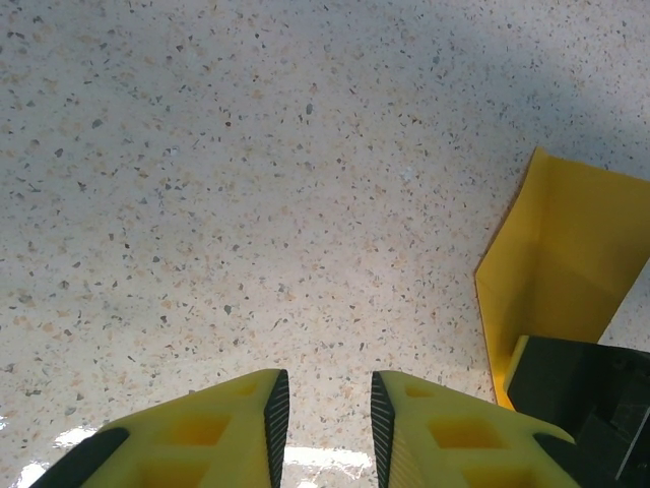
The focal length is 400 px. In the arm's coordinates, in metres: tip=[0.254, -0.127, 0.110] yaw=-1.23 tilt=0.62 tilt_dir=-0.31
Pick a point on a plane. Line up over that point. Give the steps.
Plane: at (569, 264)
Where the gripper would land: (245, 317)
Offset right in the image ≈ 0.195 m
Offset up in the image ≈ 0.023 m
Image right, in the arm's axes = (cos(yaw), sin(yaw)) = (cos(-1.23), sin(-1.23)) = (0.334, -0.942)
Image up, in the arm's axes = (-sin(yaw), cos(yaw)) = (0.942, 0.334)
Move = offset right × image right + offset up × image up = 0.195 × (0.334, -0.942) + 0.023 × (0.942, 0.334) = (0.087, -0.176) m
New position = tip + move = (0.254, -0.127) + (0.087, -0.176) = (0.341, -0.303) m
Length of the move = √(0.087² + (-0.176)²) = 0.196 m
Already lined up (within 0.02 m)? 0.196 ≥ 0.02, so no
